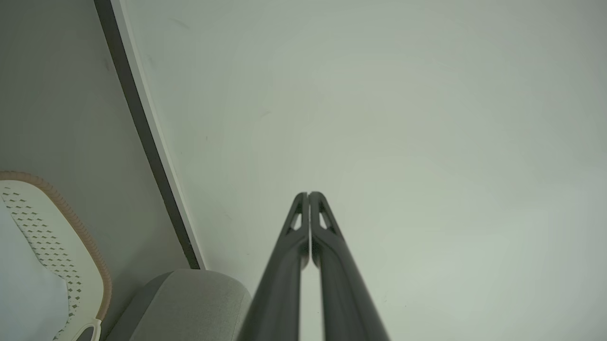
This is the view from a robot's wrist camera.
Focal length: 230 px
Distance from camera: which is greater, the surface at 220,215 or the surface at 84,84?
My answer is the surface at 220,215.

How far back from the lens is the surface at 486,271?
Looks like 35.4 inches.

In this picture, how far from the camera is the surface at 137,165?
Estimated at 26.1 inches.

